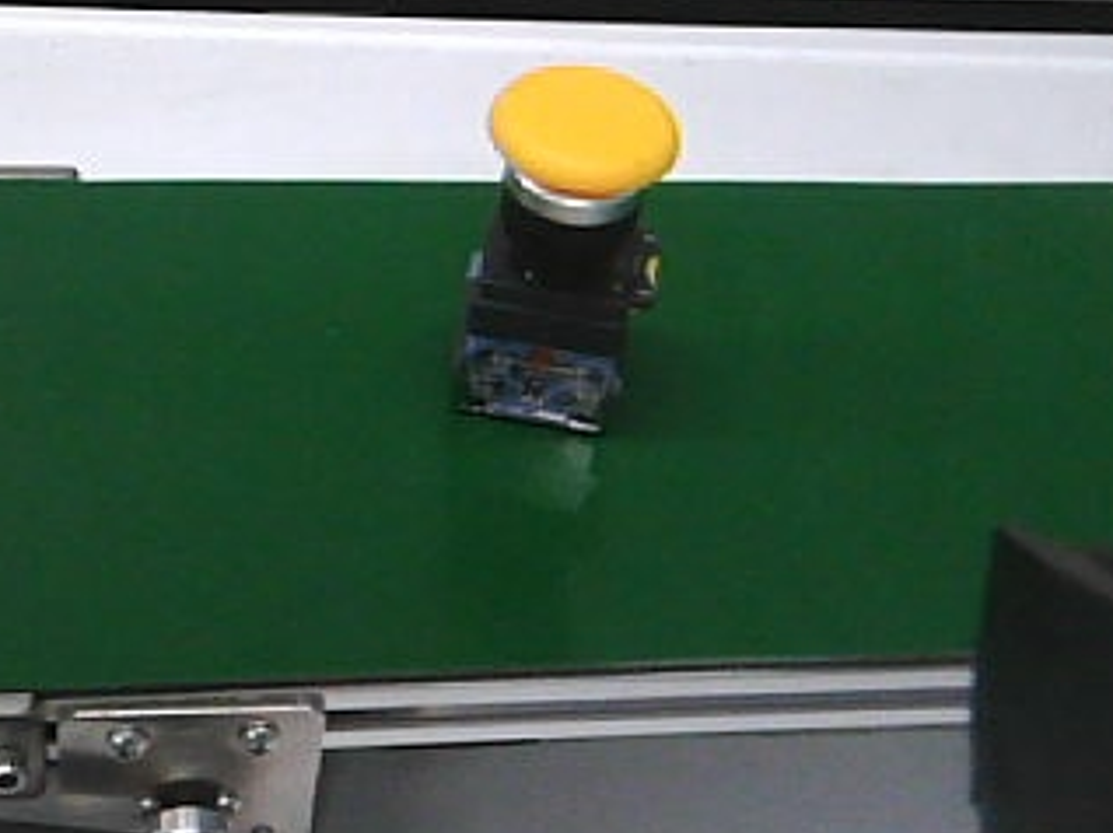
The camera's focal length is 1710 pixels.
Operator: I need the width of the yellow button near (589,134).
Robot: 3.7 cm
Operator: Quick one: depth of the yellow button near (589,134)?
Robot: 33.3 cm
